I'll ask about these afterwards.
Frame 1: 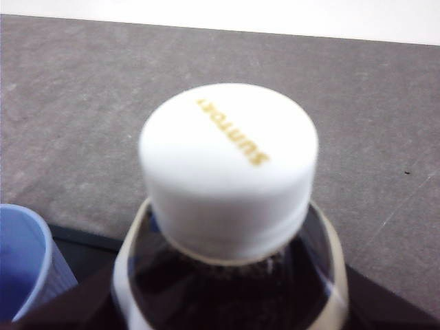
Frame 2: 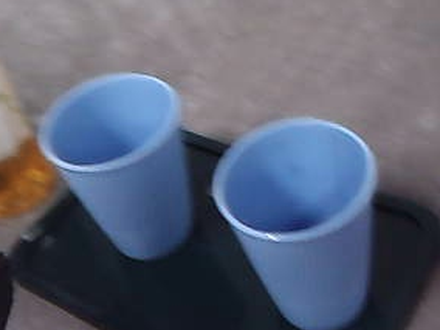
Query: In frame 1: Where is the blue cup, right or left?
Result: left
